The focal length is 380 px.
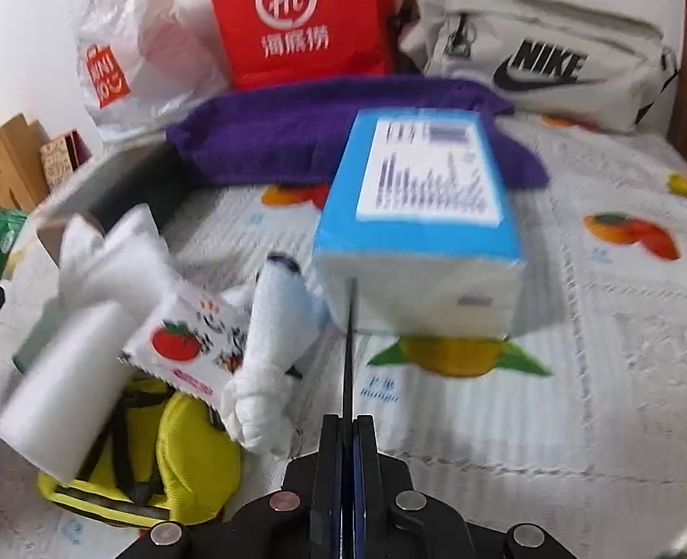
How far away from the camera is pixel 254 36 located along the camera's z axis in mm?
444

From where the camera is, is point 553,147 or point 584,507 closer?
point 584,507

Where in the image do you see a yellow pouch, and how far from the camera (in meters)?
(168, 465), 0.121 meters

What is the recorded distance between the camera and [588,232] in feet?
0.751

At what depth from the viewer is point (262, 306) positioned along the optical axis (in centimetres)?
16.8

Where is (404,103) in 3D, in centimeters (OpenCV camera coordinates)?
(7.1, -21.4, 41.8)

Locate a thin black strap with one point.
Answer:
(350, 354)

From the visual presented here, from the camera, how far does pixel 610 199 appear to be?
0.846 ft

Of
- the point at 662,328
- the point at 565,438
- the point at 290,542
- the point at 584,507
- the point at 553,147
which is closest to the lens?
the point at 290,542

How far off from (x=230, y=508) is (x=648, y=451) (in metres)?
0.190

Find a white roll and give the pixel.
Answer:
(63, 391)

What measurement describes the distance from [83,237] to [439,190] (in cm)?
20.7

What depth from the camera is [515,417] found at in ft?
0.476

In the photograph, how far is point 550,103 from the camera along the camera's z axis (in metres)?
0.379

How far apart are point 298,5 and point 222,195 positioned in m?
0.300

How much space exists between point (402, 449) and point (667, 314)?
0.185 metres

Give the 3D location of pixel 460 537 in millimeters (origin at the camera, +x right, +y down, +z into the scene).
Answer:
(23, 49, 59)

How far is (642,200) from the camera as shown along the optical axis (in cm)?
25.6

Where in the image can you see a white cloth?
(112, 262)

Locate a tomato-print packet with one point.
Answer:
(183, 345)

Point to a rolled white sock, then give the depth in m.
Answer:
(272, 366), 0.149 m

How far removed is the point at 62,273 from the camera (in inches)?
7.52
